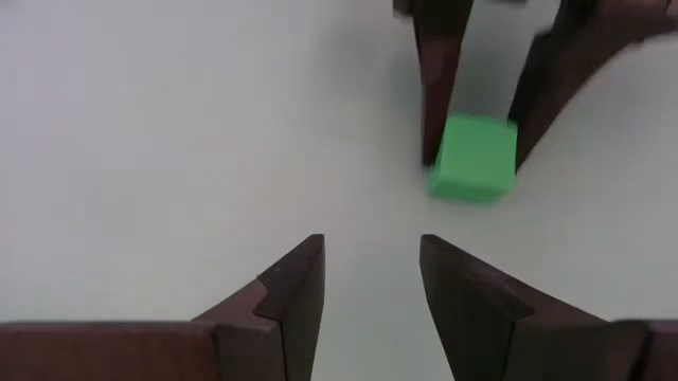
Of point (327, 301) and point (451, 39), which lies nearer to the camera? Answer: point (451, 39)
Can you measure point (484, 234) to point (390, 182)? Answer: about 5.1 centimetres
What's the z-distance of point (592, 289) from the camera? Answer: about 15.6 centimetres
Estimate the true distance between point (473, 199) and point (592, 289). Answer: about 6.8 centimetres
What's the camera depth reading for point (484, 234)? Answer: about 16.4 centimetres
Need depth of point (605, 153) from the camera. Answer: about 17.2 centimetres
What is the distance between the camera and point (473, 199)? Answer: about 16.1 centimetres
What distance is point (390, 182) from the camera at? Answer: about 17.2 centimetres
